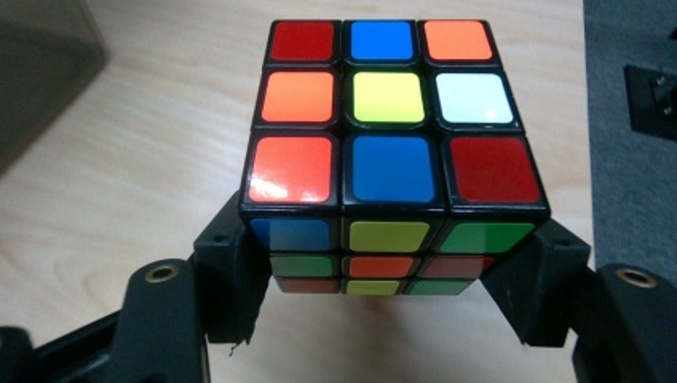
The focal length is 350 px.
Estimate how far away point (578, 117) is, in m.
0.192
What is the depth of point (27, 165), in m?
0.168
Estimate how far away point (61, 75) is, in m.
0.199
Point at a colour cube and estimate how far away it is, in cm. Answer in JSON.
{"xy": [391, 201], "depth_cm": 5.8}
